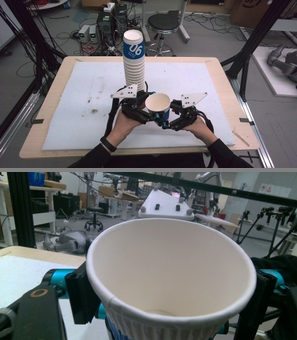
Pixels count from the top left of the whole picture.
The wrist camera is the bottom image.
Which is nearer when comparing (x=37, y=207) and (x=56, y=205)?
(x=37, y=207)

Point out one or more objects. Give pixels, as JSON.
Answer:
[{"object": "cup", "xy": [168, 277]}]

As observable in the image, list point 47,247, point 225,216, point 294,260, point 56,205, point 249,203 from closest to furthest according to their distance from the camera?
point 294,260 → point 47,247 → point 56,205 → point 249,203 → point 225,216

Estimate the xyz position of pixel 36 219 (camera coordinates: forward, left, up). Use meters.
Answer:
(1.970, 1.461, 0.471)

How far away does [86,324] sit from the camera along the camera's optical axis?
0.286 metres

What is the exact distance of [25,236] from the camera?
1.118m

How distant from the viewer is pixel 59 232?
2.437 m

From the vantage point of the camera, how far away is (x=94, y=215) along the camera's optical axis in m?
3.126

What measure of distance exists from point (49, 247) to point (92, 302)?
1982mm

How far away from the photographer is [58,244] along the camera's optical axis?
69.65 inches

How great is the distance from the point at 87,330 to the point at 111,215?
152.66 inches

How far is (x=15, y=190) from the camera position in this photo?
1004 millimetres

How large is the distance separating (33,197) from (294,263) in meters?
3.231

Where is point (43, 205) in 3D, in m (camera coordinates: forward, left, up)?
(2.373, 1.651, 0.799)

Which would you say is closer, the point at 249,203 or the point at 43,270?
the point at 43,270

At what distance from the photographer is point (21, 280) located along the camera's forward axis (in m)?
0.373

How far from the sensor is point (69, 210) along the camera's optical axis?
334.1 centimetres

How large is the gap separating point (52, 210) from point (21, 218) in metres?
1.446
